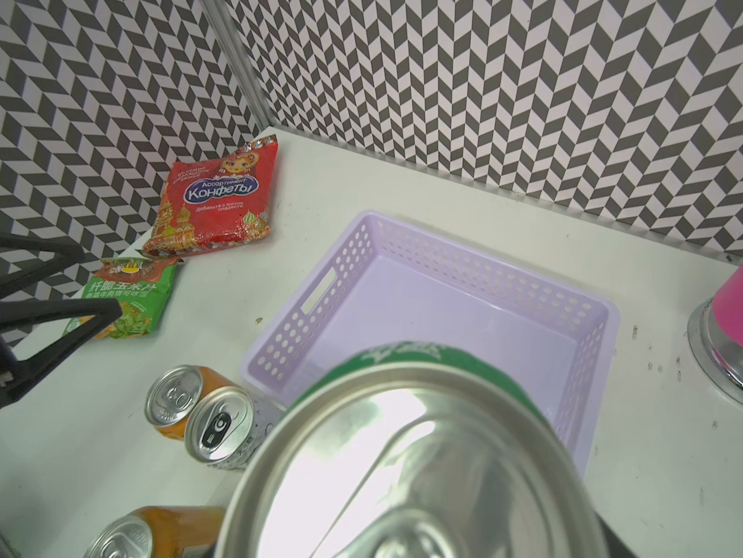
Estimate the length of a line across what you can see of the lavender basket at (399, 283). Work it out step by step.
Real size ≈ 34.8 cm
Opposite edges: (290, 299), (607, 375)
Size in the image = √((607 - 290)² + (375 - 299)²) = 326 px
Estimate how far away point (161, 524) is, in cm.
24.4
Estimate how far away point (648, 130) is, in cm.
40.2
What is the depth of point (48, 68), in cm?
43.4
